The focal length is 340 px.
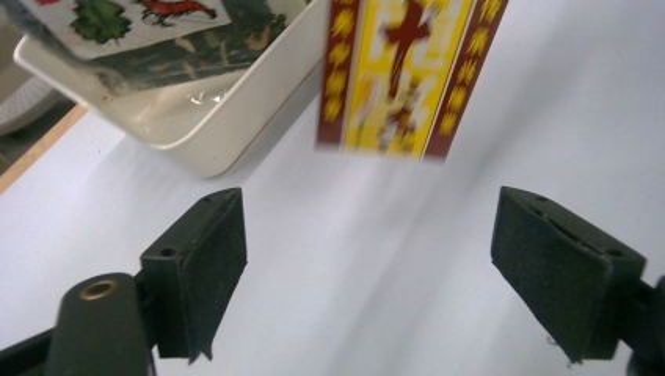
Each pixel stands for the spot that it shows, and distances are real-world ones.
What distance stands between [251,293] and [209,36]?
0.166 metres

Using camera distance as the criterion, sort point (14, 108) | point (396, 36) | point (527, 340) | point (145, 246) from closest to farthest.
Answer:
point (396, 36) < point (527, 340) < point (145, 246) < point (14, 108)

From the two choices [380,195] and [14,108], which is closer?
[380,195]

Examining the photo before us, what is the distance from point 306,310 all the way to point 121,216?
0.551 ft

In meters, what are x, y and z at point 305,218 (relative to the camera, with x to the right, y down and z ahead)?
(-0.017, 0.019, 0.211)

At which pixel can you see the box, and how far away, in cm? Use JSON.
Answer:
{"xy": [408, 71], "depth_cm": 13.1}

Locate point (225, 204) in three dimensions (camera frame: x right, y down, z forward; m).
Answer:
(-0.028, 0.004, 0.087)

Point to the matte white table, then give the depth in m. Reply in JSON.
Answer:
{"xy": [377, 267], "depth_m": 0.185}

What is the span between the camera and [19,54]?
0.216m

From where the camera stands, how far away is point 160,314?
0.066 m

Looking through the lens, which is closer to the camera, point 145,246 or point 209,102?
point 145,246

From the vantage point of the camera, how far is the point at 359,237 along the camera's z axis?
0.195 meters

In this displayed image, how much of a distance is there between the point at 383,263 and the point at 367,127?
7.9cm

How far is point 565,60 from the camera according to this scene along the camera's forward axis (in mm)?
211

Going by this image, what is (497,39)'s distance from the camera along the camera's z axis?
0.234 meters

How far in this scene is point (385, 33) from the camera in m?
0.124

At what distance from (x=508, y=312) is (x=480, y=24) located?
126mm

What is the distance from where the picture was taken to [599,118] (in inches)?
7.40

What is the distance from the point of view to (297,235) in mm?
207
